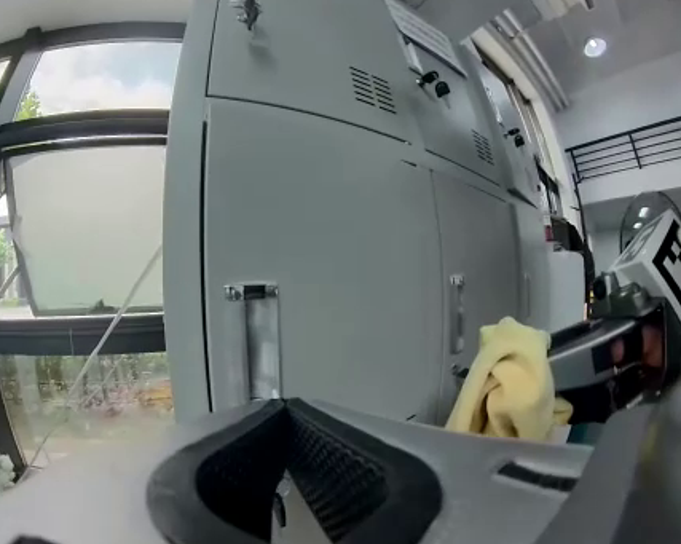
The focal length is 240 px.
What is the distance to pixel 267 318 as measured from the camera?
176mm

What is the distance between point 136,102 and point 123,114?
0.12m

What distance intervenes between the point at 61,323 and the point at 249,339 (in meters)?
0.93

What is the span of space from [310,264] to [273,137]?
0.402 feet

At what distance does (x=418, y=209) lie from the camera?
1.005 ft

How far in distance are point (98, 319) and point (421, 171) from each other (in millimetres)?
1007

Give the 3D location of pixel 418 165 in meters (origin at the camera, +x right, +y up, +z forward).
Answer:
(0.110, 0.144, 0.320)

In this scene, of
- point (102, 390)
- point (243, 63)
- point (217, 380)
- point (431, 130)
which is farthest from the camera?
point (102, 390)

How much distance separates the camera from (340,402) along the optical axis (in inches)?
8.52

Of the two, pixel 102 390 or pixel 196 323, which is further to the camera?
pixel 102 390

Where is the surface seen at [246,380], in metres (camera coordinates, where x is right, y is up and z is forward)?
(-0.068, -0.082, 0.160)

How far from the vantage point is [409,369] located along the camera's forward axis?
279 millimetres

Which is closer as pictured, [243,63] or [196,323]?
[196,323]

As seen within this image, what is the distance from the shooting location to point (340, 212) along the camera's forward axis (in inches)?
9.16

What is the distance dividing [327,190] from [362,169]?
0.191 ft

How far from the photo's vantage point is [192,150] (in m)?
0.17

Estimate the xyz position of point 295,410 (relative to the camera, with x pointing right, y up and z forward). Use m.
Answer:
(-0.017, -0.060, 0.094)

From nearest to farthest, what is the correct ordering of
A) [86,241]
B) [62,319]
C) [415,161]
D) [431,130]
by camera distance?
1. [415,161]
2. [431,130]
3. [62,319]
4. [86,241]

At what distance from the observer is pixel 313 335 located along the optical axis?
0.664ft

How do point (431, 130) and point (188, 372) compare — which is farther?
point (431, 130)

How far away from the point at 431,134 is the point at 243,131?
0.29 metres

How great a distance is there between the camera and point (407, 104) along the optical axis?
33.0 centimetres

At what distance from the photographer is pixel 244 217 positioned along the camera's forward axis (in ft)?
0.57
